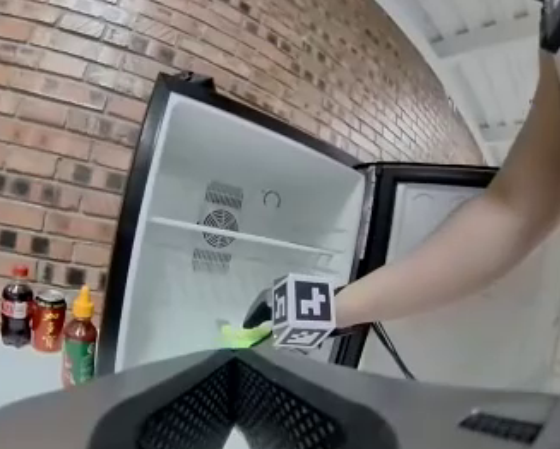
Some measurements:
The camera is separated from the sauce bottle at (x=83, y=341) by 0.295 m.
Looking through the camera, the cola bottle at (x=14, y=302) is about 0.296 m away.
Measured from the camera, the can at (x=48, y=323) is 0.334 m away.
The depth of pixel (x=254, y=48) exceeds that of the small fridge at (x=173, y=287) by 0.242 m.
